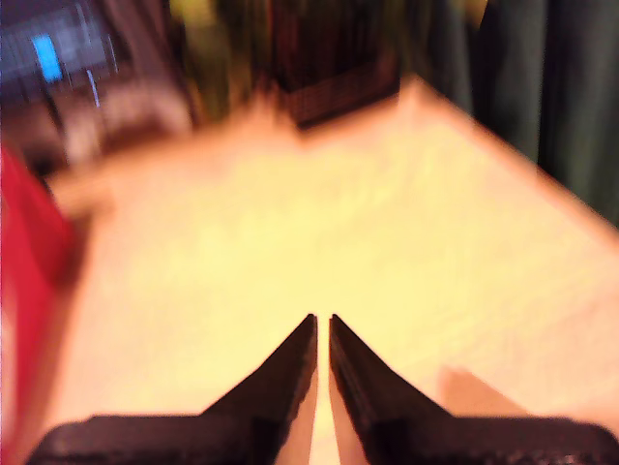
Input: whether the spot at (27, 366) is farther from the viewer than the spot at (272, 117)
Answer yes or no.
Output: no
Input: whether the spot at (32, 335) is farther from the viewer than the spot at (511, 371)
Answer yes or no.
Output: yes
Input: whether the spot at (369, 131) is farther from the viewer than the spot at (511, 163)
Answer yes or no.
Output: yes
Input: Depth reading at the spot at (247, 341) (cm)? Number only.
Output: 28.5
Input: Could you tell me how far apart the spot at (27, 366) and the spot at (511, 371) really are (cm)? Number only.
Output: 31.7
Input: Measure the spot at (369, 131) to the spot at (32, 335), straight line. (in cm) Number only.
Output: 33.3
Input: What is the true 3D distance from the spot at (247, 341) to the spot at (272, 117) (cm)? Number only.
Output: 29.9
